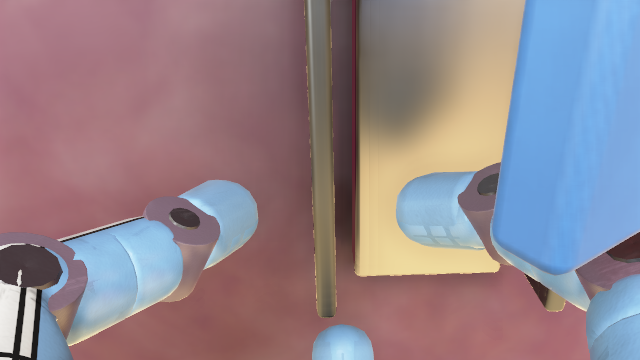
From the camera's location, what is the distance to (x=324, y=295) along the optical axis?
5.76 inches

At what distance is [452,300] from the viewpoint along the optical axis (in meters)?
0.19

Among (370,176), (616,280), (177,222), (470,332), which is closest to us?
(616,280)

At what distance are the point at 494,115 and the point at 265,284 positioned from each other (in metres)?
0.10

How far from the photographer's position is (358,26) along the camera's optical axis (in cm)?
13.1

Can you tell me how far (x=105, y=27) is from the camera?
14.6cm

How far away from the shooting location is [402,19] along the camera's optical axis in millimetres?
130

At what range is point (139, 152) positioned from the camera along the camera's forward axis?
0.16 m

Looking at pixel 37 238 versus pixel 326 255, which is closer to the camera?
pixel 37 238

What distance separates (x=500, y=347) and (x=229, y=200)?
5.80 inches

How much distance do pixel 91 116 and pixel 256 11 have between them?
0.06 meters

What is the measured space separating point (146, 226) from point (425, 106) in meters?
0.09

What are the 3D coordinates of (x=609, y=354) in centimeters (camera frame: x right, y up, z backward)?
(3.7, -2.2, -6.2)

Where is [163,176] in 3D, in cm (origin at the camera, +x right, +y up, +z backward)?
(-5.4, 0.1, -16.8)

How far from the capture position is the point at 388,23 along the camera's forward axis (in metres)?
0.13

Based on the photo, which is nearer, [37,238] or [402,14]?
[37,238]

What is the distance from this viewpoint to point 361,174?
5.93 inches

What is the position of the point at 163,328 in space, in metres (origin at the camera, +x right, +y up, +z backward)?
(-0.063, -0.060, -0.199)

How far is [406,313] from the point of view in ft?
0.65

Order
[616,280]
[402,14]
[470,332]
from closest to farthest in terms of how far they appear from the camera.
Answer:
1. [616,280]
2. [402,14]
3. [470,332]

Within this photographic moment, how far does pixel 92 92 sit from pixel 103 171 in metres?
0.03

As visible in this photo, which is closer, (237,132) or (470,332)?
(237,132)
